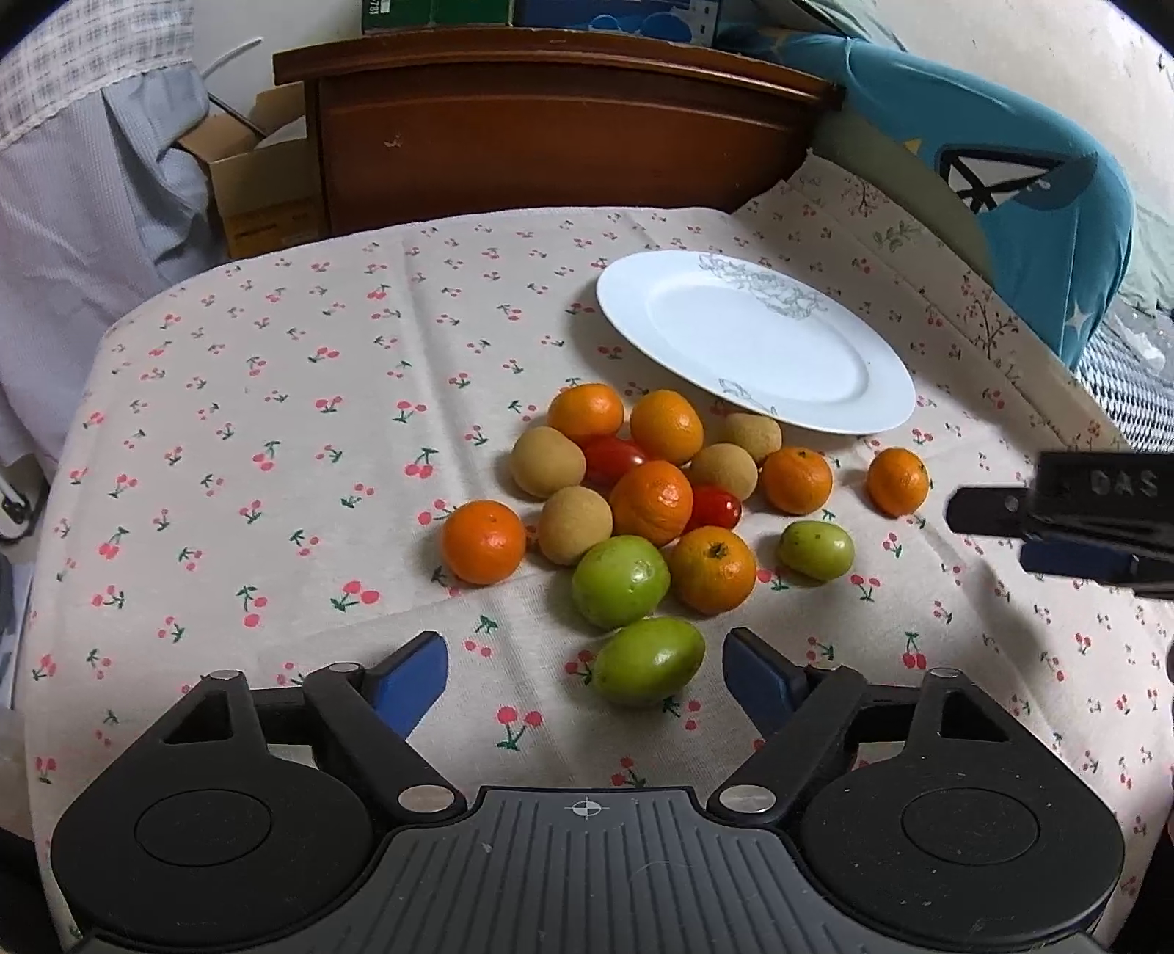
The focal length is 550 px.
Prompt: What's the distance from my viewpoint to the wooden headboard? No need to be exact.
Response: 14 inches

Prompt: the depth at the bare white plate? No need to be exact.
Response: 13 inches

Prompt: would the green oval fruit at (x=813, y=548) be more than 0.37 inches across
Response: Yes

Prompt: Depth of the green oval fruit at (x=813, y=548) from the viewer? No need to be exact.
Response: 8 inches

